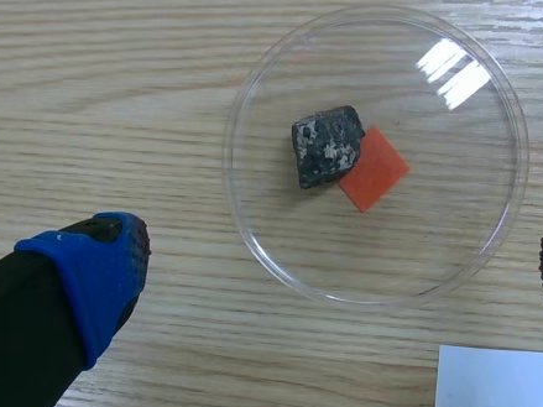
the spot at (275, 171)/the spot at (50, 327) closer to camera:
spot at (50, 327)
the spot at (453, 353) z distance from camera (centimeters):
15.4
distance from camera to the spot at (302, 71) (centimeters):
16.2
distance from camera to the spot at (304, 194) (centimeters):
16.2
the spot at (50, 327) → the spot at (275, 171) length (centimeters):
9.6
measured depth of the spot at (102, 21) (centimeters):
17.3
